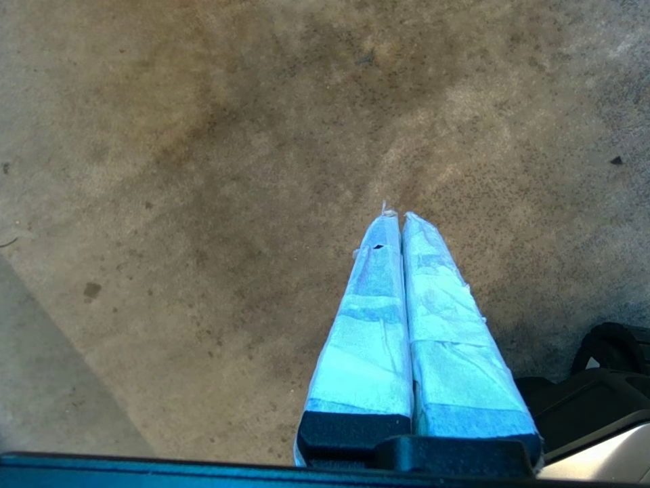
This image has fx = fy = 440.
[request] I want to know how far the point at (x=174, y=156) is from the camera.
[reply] 53.3 centimeters
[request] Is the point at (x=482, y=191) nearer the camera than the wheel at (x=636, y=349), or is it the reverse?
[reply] the wheel at (x=636, y=349)
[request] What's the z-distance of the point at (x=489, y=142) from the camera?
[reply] 50.2 centimeters
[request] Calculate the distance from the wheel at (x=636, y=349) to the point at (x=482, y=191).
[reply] 23.3 centimeters
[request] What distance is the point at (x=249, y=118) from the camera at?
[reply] 51.7 centimeters
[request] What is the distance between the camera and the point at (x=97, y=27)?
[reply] 50.8 centimeters
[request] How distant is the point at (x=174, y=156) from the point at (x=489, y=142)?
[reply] 36.7 centimeters
